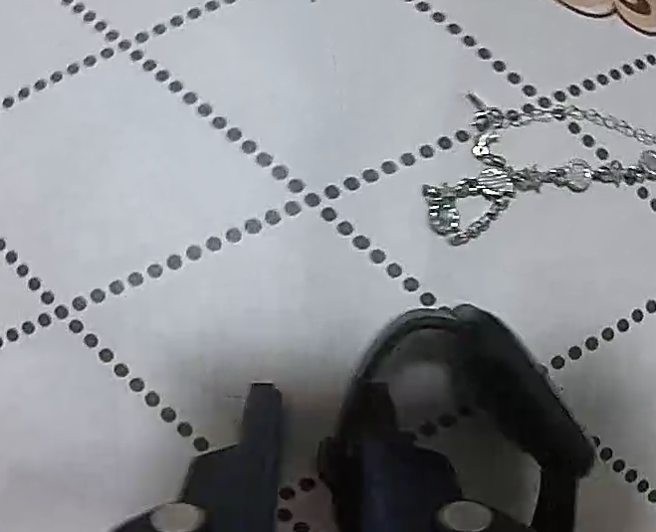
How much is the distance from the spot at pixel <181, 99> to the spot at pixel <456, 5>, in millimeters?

74

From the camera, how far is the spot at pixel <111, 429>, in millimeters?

128

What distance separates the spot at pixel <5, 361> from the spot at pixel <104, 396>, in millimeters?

27

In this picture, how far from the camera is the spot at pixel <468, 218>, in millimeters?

137

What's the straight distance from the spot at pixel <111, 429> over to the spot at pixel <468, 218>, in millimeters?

94

